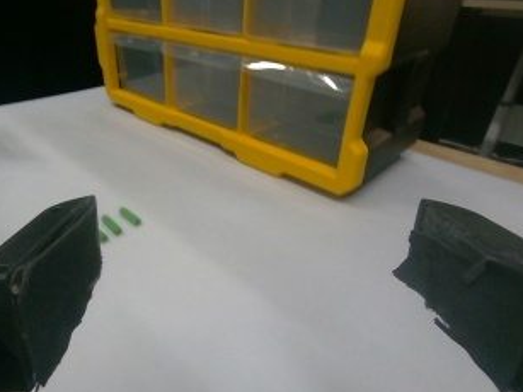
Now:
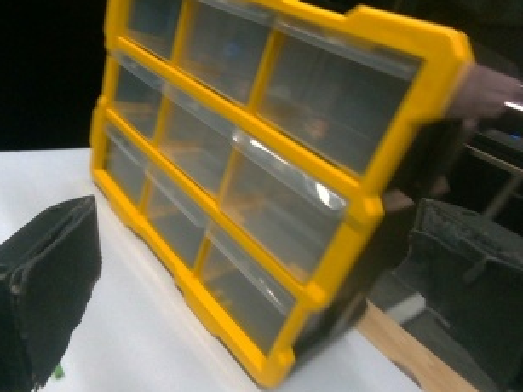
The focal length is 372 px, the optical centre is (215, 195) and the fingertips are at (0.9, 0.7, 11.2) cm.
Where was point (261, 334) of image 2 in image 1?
[325, 153]
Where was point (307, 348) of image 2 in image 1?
[377, 143]
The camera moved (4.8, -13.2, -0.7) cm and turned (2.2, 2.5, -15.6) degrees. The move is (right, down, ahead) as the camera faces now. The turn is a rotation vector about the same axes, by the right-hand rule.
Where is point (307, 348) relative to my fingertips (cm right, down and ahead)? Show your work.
Same point in image 1: (377, 143)
Lens distortion: small
Without the rotation = (377, 143) rotated by (-2.2, -2.5, 15.6) degrees = (364, 200)
Shift in y = 200 − 348 = -148 px
Pixels from centre = 200 − 195 = 5 px
Depth = (focal length × move down − pixels from centre × move ahead) / shift = (372 × (-13.2) − 5 × (-0.7)) / (-148) = (-4910.4 − (-3.5)) / (-148) = -4906.9 / (-148) = 33.2 cm
Right of the camera ≈ 8.3 cm
Down from the camera ≈ 13.8 cm
From the fingertips = (right, down, depth) − fingertips = (8.3, 13.8, 33.2) − (0.9, 0.7, 11.2) = (7.4, 13.1, 22.0) cm
Between the fingers? no
